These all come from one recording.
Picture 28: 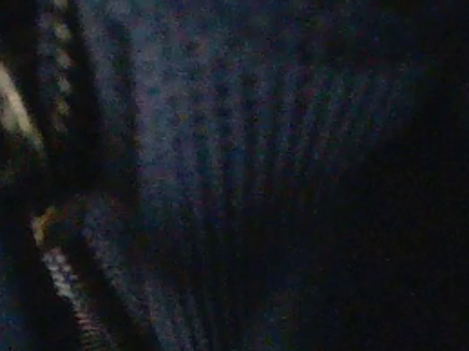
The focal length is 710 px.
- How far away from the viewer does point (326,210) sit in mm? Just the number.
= 74
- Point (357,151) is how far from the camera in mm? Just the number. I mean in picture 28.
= 71
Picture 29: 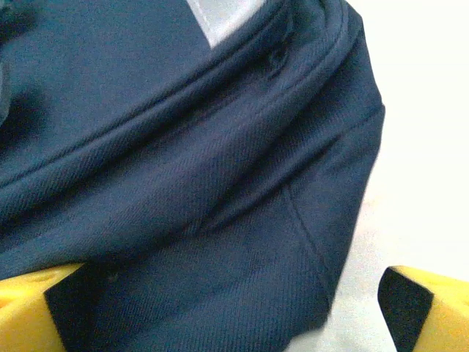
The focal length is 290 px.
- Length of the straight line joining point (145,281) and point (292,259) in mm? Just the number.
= 56
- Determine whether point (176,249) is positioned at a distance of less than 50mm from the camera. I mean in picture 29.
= No.
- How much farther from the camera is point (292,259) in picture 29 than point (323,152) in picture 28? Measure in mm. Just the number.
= 39
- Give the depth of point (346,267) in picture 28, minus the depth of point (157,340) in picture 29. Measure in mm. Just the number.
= -29
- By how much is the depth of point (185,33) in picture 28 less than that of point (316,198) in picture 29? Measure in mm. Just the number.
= 60
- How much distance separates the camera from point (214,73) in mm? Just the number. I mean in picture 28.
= 63
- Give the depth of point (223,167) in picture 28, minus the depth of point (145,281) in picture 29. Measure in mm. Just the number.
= -35
